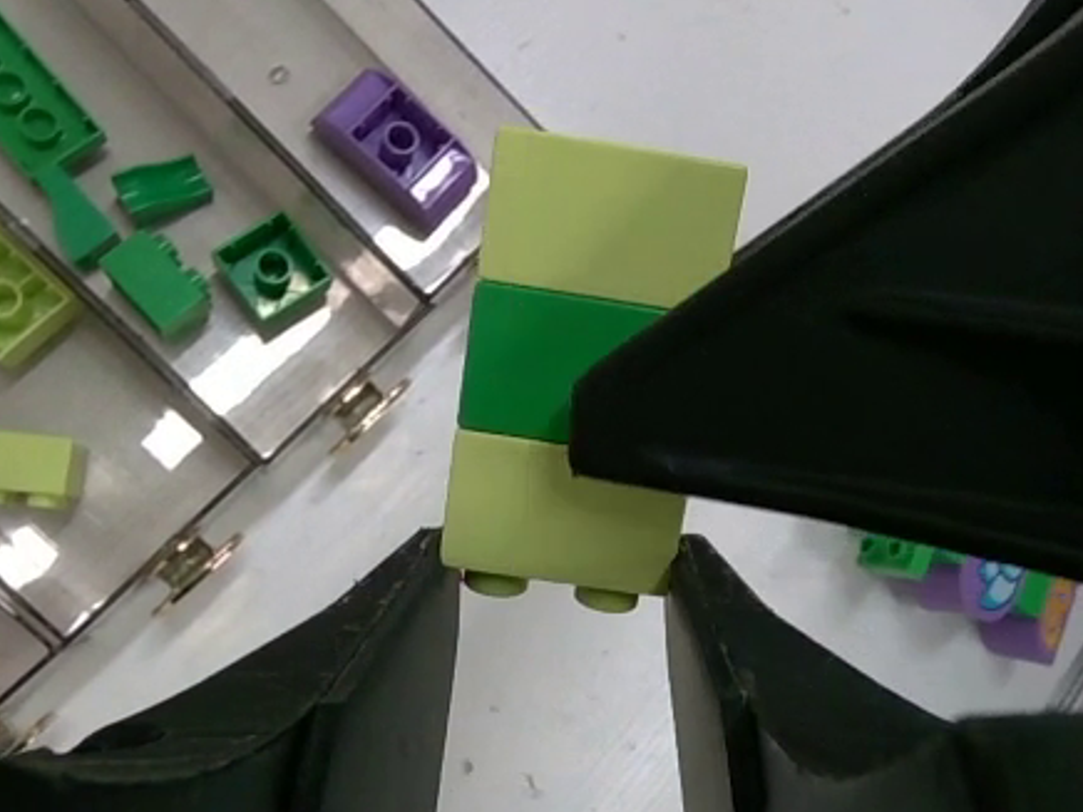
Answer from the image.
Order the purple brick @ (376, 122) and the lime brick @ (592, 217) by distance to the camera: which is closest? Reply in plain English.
It looks like the lime brick is nearer.
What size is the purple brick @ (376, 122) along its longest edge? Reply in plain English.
Around 0.061 meters long.
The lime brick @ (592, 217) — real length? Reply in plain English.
close to 0.031 meters
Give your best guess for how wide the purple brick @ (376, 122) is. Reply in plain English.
Maybe 0.036 meters.
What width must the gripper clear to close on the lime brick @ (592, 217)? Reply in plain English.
Close to 0.019 meters.
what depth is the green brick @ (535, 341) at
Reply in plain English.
0.125 meters from the camera.
